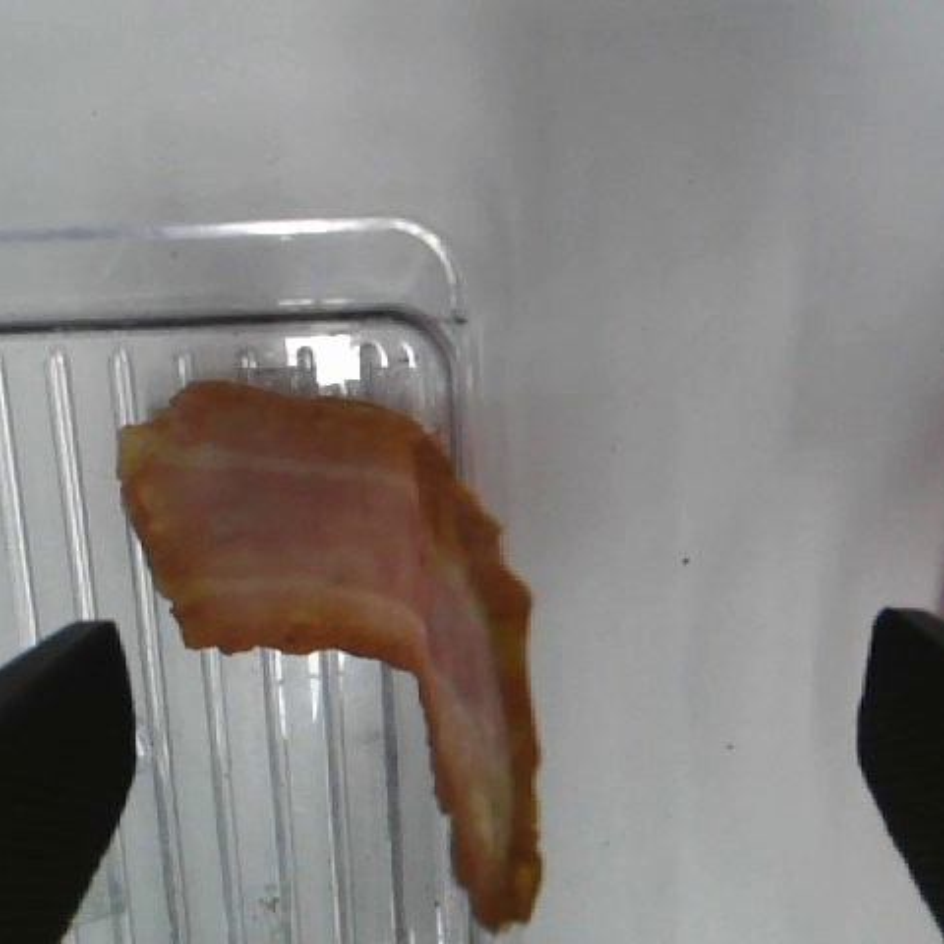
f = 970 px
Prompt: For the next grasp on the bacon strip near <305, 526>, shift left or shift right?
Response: left

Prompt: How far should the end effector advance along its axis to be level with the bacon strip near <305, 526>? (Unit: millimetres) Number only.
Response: 55

